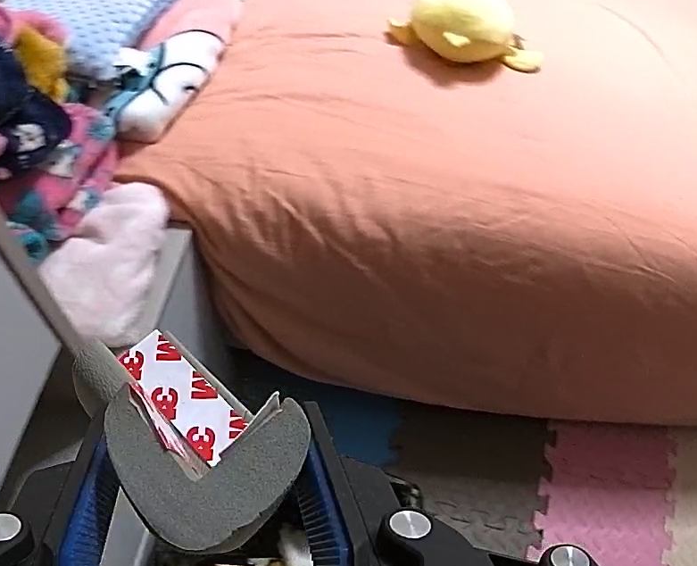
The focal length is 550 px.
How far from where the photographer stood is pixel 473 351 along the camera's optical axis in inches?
32.24

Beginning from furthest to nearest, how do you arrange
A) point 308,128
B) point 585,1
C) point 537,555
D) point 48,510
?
1. point 585,1
2. point 537,555
3. point 308,128
4. point 48,510

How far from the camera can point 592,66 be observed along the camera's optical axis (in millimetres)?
918

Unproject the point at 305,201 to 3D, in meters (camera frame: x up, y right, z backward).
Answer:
(0.105, -0.054, -0.706)

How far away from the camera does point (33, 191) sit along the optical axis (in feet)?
1.81

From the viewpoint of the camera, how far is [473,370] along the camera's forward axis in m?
0.86

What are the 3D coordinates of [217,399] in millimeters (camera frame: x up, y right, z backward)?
(-24, -26, -109)

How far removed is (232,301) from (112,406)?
2.342 ft

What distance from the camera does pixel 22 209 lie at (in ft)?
1.79

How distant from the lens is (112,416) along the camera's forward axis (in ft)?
0.31

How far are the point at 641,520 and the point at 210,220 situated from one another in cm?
94.0

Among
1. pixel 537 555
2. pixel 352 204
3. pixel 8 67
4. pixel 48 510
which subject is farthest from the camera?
pixel 537 555

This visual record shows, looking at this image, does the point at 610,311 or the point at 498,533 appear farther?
the point at 498,533

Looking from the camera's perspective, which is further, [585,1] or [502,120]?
[585,1]

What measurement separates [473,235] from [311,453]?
0.63 m

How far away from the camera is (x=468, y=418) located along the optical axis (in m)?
1.00

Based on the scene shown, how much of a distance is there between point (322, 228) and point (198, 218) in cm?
16.5

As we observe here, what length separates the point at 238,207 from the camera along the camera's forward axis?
2.311ft

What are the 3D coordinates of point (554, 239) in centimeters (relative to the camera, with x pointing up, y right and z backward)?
(5.6, 27.7, -69.3)

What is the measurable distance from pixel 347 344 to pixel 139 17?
2.017 ft

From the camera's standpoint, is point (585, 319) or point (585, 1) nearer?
point (585, 319)

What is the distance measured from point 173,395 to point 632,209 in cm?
75.7

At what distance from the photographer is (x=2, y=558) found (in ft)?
0.19
